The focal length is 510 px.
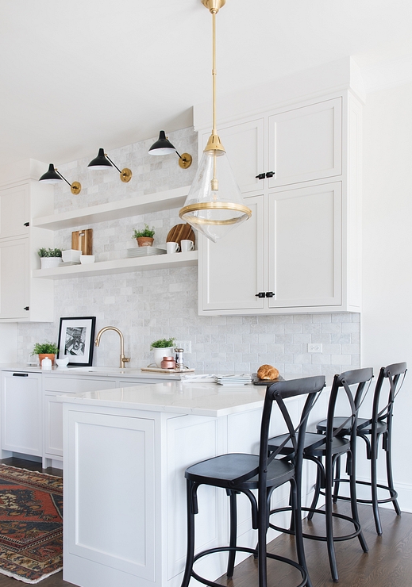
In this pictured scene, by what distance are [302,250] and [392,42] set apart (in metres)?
1.40

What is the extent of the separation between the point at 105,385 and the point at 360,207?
2419 millimetres

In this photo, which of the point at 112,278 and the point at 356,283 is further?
the point at 112,278

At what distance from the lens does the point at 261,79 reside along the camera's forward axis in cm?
370

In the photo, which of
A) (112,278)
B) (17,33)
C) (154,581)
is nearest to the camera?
(154,581)

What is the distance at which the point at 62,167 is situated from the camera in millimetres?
5479

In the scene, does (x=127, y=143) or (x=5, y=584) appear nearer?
(x=5, y=584)

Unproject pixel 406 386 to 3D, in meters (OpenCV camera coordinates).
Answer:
(1.35, 0.63, 3.36)

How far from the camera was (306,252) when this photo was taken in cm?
347

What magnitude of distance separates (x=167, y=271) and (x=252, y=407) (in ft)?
8.62

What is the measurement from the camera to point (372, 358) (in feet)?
11.5

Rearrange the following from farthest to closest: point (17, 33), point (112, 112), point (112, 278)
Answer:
point (112, 278)
point (112, 112)
point (17, 33)

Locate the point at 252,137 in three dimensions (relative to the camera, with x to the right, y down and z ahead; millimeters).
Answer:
(338, -1141, 3780)

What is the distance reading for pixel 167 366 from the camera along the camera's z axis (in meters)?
4.05

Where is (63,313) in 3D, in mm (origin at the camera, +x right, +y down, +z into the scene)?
(-1520, 218, 5391)

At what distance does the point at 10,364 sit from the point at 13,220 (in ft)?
5.13

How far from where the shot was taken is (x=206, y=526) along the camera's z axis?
2301 millimetres

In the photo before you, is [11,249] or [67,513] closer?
[67,513]

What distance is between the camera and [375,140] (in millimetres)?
3605

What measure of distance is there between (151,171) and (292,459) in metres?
3.28

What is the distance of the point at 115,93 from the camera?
390 centimetres

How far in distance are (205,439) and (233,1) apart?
7.69 feet

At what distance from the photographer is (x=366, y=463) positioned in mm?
3470
